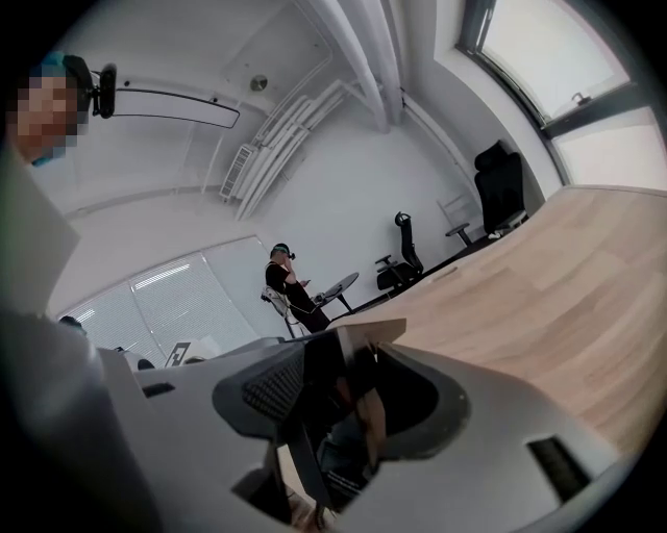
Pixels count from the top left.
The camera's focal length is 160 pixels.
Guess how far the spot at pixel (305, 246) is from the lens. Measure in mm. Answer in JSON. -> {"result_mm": 2691}
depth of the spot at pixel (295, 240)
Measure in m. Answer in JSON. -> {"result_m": 2.744}
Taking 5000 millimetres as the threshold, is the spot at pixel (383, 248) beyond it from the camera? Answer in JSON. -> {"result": false}
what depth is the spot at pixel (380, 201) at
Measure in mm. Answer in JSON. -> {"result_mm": 2044}
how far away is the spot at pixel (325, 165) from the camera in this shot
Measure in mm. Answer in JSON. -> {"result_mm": 2155}
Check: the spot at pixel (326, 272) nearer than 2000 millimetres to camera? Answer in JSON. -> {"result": false}
